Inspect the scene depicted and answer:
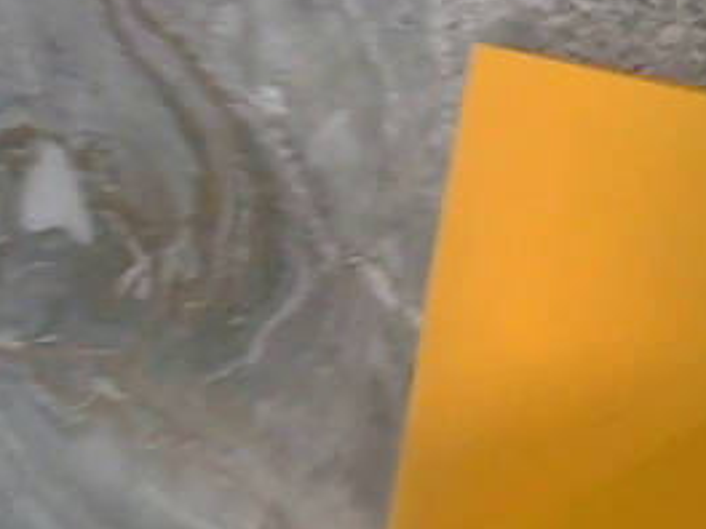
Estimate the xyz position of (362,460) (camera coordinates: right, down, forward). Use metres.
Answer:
(0.002, 0.029, 0.154)

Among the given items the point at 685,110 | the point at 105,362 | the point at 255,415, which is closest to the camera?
the point at 685,110

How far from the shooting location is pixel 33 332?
206 millimetres

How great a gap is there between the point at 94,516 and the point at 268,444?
0.167ft

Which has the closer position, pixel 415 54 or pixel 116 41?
pixel 415 54

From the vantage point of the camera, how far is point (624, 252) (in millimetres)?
121

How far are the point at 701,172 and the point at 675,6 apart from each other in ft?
0.066

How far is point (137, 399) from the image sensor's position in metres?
0.187

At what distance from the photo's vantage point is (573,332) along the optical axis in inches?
4.94

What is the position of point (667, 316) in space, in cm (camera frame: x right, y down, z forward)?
(3.6, 0.6, 11.7)

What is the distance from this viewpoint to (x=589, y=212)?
0.407 ft

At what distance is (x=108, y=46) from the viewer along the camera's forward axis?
0.608 ft

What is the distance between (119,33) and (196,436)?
2.74 inches

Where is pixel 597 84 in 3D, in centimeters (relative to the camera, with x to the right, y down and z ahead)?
(2.9, -2.1, 12.4)

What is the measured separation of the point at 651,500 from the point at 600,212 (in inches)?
1.35

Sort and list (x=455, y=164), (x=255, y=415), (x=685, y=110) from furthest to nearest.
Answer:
(x=255, y=415) > (x=455, y=164) > (x=685, y=110)

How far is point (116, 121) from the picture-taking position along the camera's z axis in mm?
185

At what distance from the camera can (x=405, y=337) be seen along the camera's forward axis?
5.81 inches

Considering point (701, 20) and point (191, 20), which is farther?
point (191, 20)

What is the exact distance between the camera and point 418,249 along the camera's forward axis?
14.5 cm

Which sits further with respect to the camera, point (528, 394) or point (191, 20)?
point (191, 20)

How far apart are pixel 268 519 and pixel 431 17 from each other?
0.082m

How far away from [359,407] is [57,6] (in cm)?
9.4
